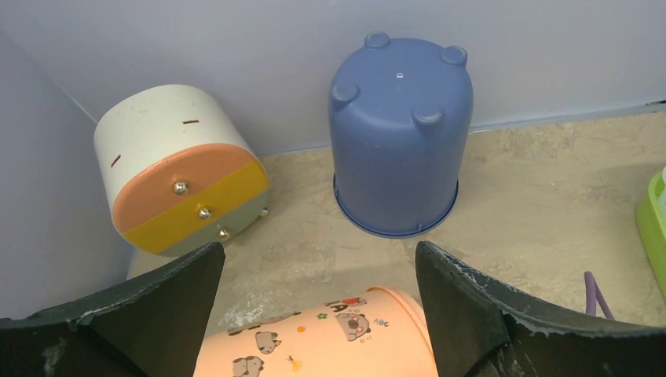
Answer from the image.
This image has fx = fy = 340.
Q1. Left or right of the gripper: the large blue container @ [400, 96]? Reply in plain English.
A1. The large blue container lies to the gripper's right.

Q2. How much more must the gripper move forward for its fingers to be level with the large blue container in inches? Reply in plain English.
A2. Ignoring sideways offset, the large blue container is ahead of the fingertips along the approach axis by 11.6 inches.

